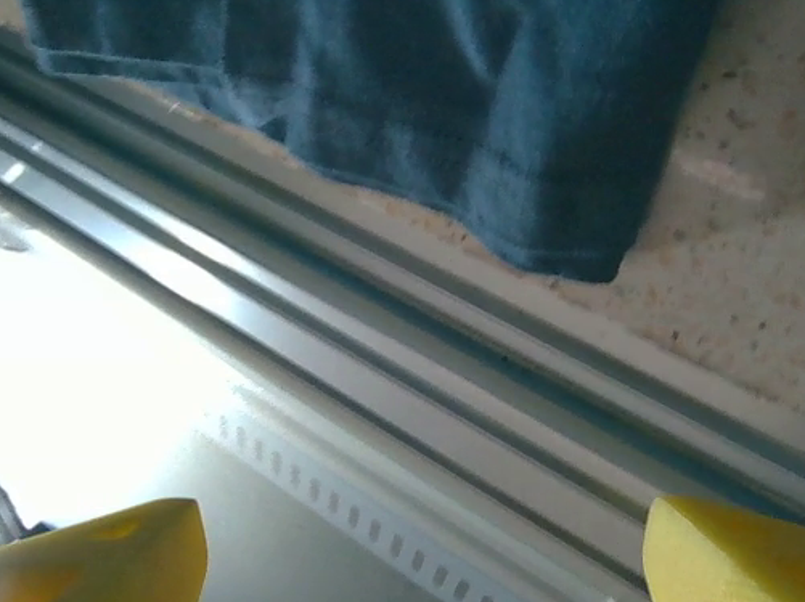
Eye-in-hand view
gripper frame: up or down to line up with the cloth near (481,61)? Shift up.
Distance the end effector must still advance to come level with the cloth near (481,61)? I'd say 0.07 m.
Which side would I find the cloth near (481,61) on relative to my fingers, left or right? Going by the photo, right.
